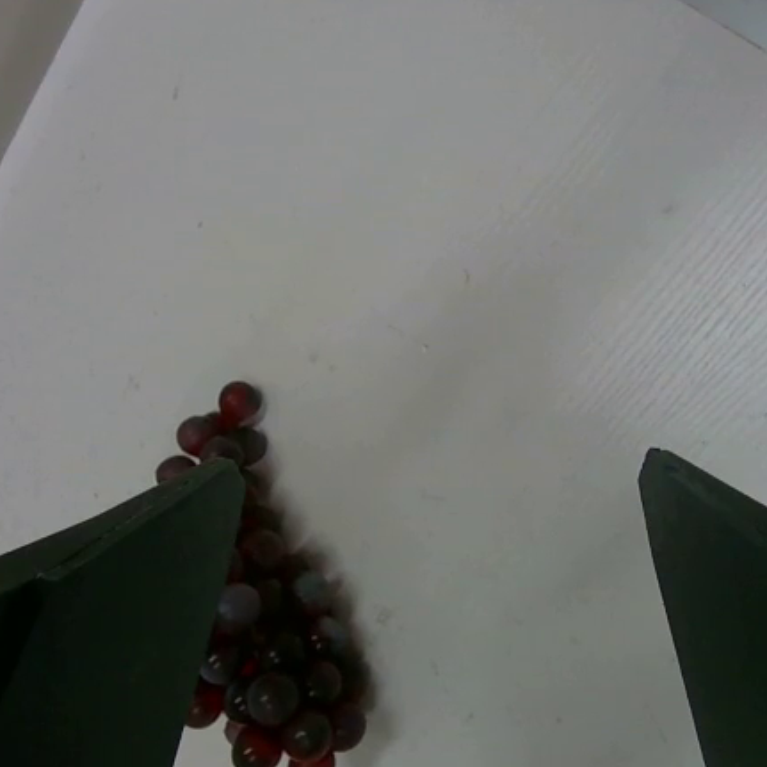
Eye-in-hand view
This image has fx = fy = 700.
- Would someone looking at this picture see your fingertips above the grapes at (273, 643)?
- yes
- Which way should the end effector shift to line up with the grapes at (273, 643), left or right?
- left
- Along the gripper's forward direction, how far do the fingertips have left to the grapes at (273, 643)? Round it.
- roughly 1in
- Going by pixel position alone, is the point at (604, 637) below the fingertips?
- yes
